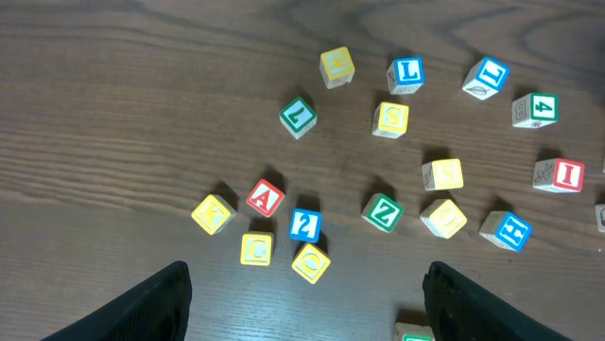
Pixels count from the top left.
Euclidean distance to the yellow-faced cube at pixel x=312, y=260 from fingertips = 22.1 centimeters
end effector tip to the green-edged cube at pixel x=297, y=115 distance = 24.7 centimeters
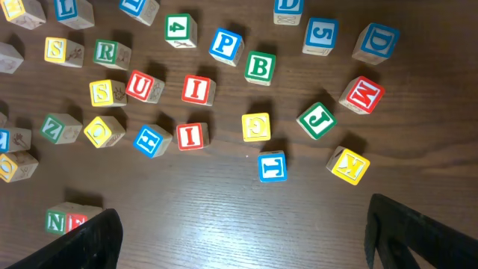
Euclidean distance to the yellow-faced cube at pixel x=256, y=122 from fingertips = 18.2 centimeters
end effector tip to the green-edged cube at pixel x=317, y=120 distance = 19.2 centimeters
